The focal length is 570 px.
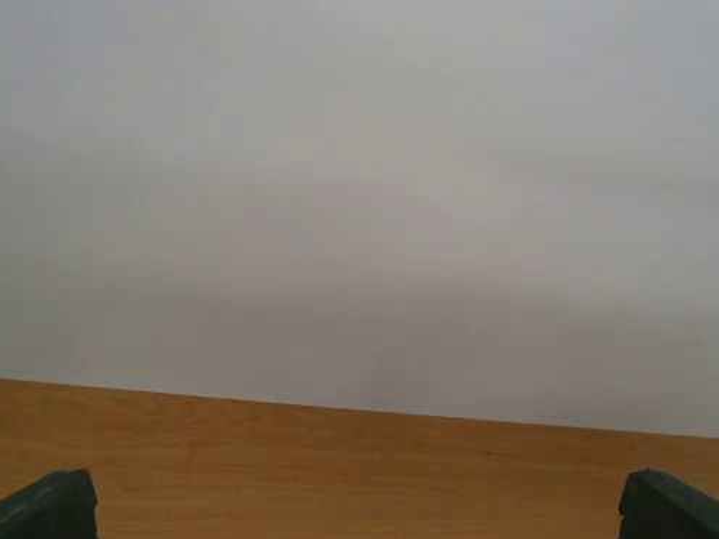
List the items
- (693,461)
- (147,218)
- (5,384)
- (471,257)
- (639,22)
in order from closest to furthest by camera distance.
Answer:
(639,22) < (147,218) < (471,257) < (5,384) < (693,461)

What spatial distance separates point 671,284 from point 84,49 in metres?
0.493

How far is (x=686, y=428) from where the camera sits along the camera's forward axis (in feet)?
2.044

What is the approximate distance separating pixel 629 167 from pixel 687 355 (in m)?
0.238

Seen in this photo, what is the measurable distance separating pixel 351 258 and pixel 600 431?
1.192 ft

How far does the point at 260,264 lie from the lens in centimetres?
45.9

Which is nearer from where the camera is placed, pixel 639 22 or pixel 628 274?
pixel 639 22

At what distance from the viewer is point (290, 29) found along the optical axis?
359 millimetres

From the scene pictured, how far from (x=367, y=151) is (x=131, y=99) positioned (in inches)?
6.37

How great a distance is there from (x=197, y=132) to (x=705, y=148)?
0.367 metres

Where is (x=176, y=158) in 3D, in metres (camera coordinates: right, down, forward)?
(-0.130, -0.078, 0.403)

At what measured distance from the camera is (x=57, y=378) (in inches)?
20.32

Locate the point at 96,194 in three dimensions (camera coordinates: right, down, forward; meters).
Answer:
(-0.193, -0.054, 0.415)

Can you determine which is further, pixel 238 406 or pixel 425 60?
pixel 238 406

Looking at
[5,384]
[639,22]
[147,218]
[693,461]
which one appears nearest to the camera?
[639,22]

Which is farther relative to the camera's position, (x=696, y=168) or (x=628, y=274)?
(x=628, y=274)

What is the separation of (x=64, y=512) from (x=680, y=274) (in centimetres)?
52.4

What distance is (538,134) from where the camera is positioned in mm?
408

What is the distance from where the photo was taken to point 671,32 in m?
0.374

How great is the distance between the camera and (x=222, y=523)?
444 mm

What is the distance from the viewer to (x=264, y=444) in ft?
1.678

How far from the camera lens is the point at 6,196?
0.411m

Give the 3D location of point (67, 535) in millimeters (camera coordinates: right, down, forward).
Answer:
(-45, 41, 83)
